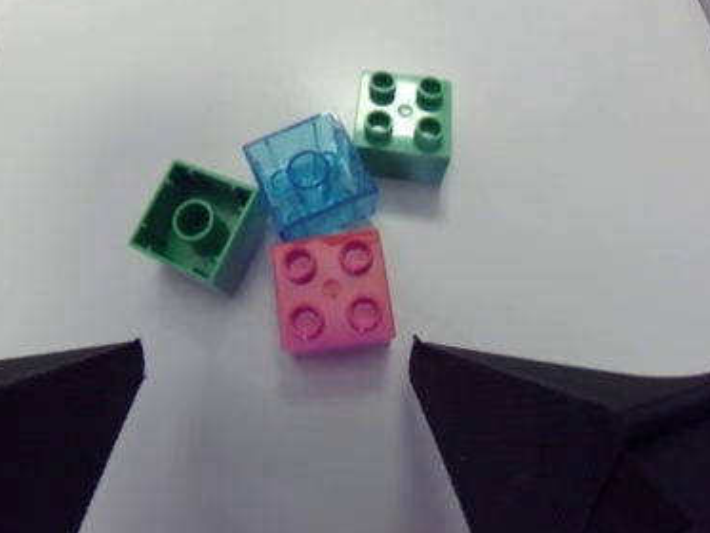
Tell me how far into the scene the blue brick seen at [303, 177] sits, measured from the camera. 128 millimeters
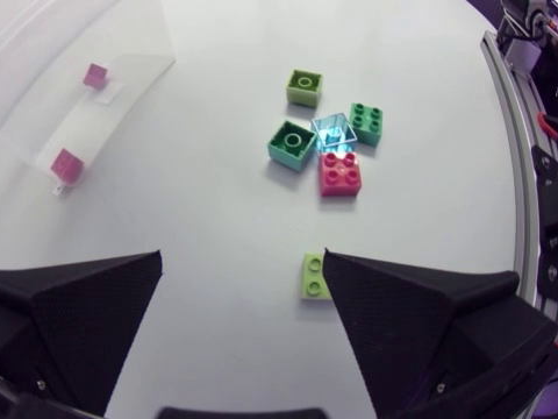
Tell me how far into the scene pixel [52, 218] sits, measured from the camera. 221 millimeters
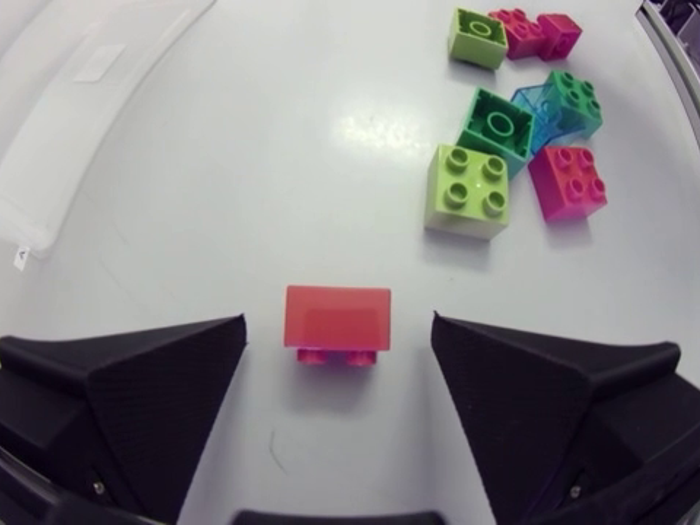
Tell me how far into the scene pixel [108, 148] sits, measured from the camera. 145 millimeters
